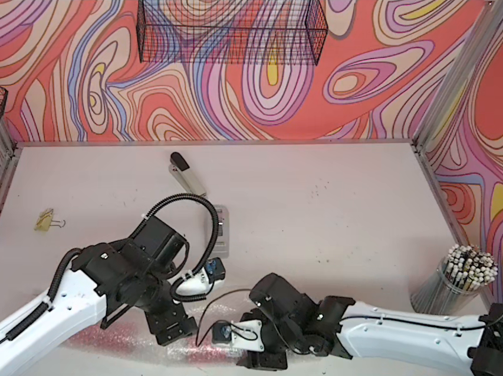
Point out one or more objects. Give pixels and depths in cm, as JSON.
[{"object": "yellow binder clip", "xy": [43, 223], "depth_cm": 103.5}]
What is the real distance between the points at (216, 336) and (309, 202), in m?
0.492
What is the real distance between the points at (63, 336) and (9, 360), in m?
0.070
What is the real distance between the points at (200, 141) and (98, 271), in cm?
77.3
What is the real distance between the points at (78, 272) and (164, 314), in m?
0.201
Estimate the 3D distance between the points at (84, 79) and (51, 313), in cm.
76.1
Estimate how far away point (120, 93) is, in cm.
114.5
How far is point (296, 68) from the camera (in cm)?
109.2
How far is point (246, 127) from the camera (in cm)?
123.6
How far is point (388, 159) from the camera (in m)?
1.201
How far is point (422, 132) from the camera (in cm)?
122.4
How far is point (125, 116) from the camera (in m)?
1.192
